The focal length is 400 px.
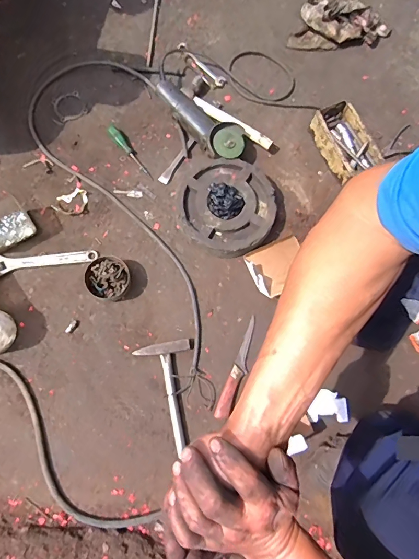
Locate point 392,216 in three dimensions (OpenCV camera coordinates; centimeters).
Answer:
(15.2, -5.3, 33.1)

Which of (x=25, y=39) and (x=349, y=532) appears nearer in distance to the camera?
(x=349, y=532)

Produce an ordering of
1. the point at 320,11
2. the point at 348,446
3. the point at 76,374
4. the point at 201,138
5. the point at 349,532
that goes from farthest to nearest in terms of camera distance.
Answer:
1. the point at 320,11
2. the point at 201,138
3. the point at 76,374
4. the point at 348,446
5. the point at 349,532

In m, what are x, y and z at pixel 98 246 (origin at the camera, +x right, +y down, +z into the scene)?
(-0.280, -0.084, 1.001)

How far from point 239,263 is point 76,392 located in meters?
0.49

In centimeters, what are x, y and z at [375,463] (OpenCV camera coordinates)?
(24.4, 27.1, 58.5)

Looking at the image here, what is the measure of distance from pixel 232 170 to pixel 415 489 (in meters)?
0.77

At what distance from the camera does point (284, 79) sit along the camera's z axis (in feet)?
3.75

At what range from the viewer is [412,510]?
0.46m

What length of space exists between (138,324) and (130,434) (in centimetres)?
24.9

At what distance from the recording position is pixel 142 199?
104.0cm

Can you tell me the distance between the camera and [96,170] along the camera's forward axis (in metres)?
1.05

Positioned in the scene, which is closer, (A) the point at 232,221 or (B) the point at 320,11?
(A) the point at 232,221

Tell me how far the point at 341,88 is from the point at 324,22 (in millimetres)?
198

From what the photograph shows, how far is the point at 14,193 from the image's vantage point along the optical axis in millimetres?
1019

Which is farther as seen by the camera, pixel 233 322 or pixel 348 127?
pixel 348 127

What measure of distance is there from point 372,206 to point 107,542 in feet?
2.71

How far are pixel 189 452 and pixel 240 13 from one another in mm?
1287

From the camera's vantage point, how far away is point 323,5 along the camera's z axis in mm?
1156

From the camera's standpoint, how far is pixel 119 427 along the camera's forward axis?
0.88 metres

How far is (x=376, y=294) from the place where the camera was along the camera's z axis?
37.7cm

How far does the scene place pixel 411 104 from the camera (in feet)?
3.76

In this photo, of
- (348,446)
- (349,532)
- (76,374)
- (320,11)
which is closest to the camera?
(349,532)
